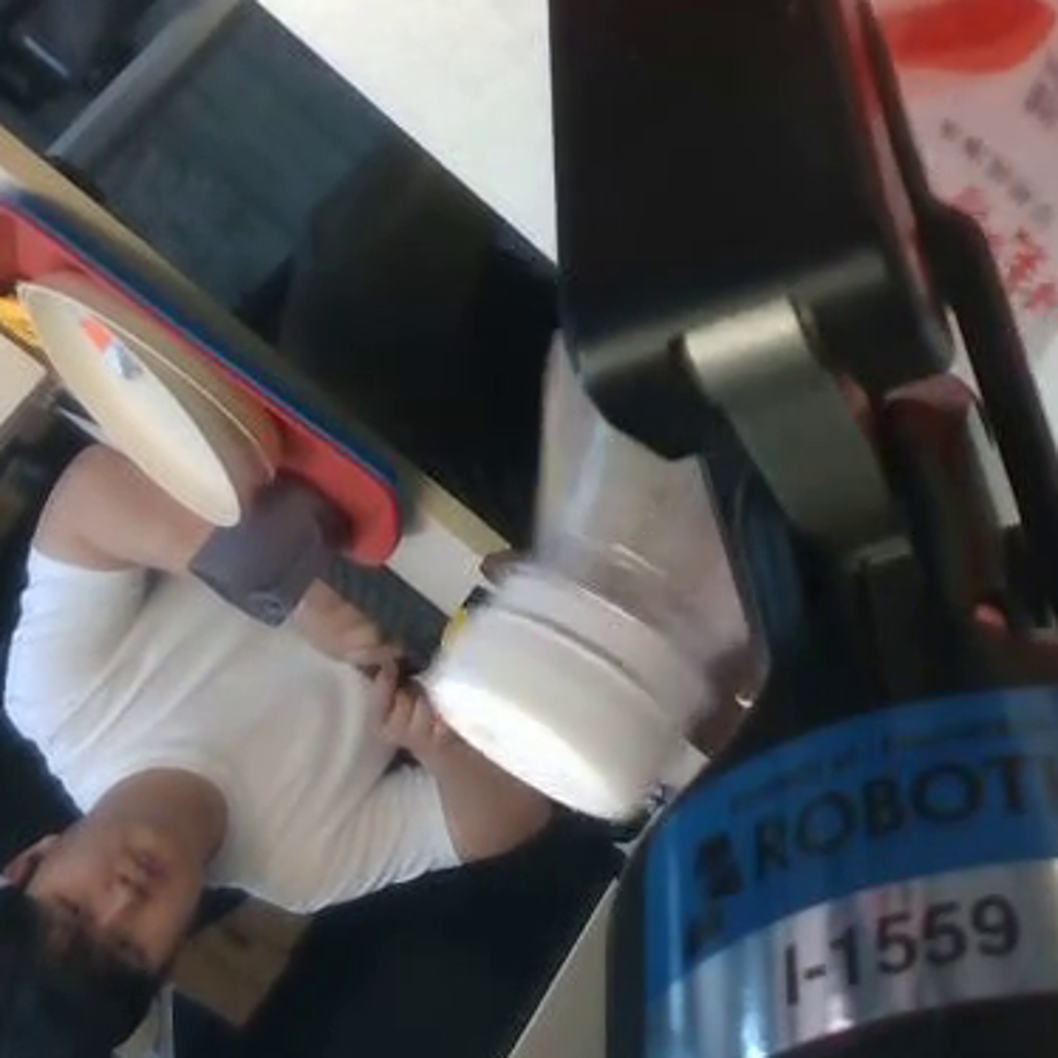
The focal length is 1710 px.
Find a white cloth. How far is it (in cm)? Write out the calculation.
Pixel: (137, 671)
Edges: (18, 627), (449, 865)
Apparent span = √((449 − 18)² + (865 − 627)²) = 492 px
Real span ≈ 53.4 cm
Distance from the camera = focal length × real span ÷ apparent span = 1710 × 53.4 ÷ 492 = 185.6 cm
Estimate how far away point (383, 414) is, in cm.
160.0
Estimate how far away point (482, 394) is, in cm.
169.7
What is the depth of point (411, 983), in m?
3.280
